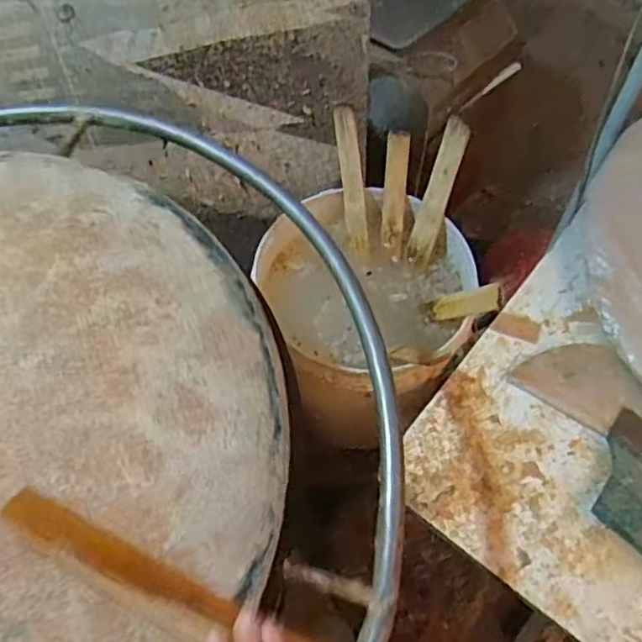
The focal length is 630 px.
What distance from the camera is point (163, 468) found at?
0.489 meters

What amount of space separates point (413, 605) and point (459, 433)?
44.8cm

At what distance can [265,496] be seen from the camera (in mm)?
480

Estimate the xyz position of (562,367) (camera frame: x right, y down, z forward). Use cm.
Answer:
(28.3, 5.5, 73.9)

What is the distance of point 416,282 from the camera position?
85.0cm

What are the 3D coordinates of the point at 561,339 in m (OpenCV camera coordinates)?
(0.292, 0.023, 0.764)

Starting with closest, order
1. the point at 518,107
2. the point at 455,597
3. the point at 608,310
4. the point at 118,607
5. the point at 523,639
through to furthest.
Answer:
the point at 118,607 < the point at 608,310 < the point at 455,597 < the point at 523,639 < the point at 518,107

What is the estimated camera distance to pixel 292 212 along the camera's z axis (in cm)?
63.1

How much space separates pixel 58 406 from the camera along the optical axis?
51.6 centimetres

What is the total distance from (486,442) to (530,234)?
117.2 cm

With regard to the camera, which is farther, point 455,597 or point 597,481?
point 455,597

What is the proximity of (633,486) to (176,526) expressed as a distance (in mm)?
466

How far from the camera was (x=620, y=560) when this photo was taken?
0.628m

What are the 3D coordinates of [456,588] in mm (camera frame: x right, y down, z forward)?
(222, 438, 1031)

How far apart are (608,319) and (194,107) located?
0.632 meters

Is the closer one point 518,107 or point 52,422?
point 52,422

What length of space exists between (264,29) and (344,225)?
11.03 inches

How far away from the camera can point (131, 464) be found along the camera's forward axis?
49.2 centimetres

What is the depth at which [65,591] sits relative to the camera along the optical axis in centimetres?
44.5

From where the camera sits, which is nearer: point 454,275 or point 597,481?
point 597,481

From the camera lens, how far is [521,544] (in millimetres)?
639

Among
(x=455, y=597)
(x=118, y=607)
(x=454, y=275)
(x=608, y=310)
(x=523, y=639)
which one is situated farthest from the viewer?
(x=523, y=639)

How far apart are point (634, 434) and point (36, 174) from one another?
2.268 ft
